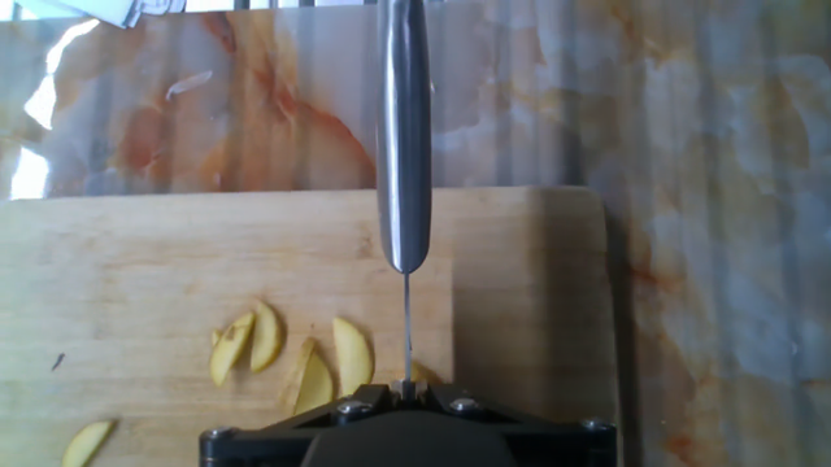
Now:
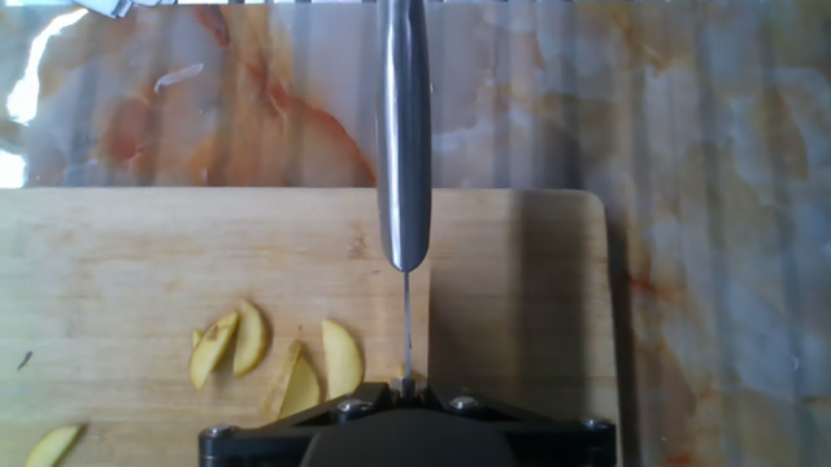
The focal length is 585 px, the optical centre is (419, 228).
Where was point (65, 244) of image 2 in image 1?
[89, 251]
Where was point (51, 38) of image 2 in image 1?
[65, 49]
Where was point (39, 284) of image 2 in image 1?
[67, 290]
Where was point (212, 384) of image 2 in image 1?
[232, 380]
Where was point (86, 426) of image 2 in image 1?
[117, 421]
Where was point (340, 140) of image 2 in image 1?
[346, 142]
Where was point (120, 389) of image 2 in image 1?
[146, 387]
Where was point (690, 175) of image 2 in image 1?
[690, 167]
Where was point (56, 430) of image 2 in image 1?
[90, 425]
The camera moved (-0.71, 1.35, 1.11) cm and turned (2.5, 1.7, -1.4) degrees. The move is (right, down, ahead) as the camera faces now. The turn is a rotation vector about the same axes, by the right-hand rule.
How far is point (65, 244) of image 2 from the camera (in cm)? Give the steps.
Match in image 1: (89, 251)
Lens distortion: small
With the camera's turn undone = (89, 251) rotated by (-2.5, -1.7, 1.4) degrees = (64, 269)
Parallax in y = 269 - 244 = 25 px
Pixels from centre = 269 - 228 = 41 px
Depth = (focal length * move down - pixels from centre * move ahead) / parallax = (585 * 1.35 - 41 * 1.11) / 25 = (789.75 - 45.51) / 25 = 744.24 / 25 = 29.8 cm
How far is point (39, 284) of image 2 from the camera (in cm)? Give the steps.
Match in image 1: (67, 290)
Lens distortion: small
With the camera's turn undone = (67, 290) rotated by (-2.5, -1.7, 1.4) degrees = (39, 308)
Parallax in y = 308 - 284 = 24 px
Pixels from centre = 308 - 228 = 80 px
Depth = (focal length * move down - pixels from centre * move ahead) / parallax = (585 * 1.35 - 80 * 1.11) / 24 = (789.75 - 88.8) / 24 = 700.95 / 24 = 29.2 cm
